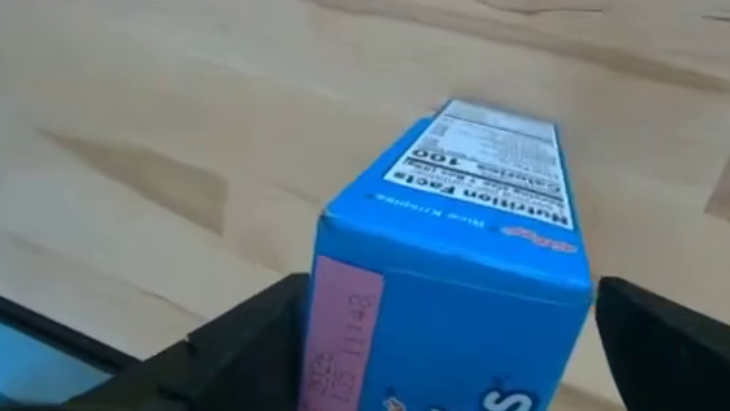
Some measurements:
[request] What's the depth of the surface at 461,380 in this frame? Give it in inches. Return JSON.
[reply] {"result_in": 3.2}
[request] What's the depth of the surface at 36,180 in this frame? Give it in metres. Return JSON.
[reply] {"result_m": 0.301}
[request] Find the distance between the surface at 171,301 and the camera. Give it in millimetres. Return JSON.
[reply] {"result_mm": 290}
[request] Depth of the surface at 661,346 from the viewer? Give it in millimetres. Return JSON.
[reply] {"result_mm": 78}
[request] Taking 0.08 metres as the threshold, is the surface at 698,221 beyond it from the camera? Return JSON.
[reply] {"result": true}
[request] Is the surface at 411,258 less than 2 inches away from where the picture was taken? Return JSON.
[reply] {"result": false}
